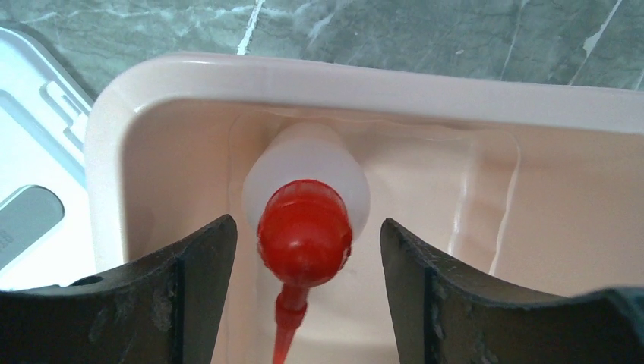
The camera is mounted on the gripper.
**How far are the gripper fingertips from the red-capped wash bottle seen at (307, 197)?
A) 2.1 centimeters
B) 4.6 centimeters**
B)

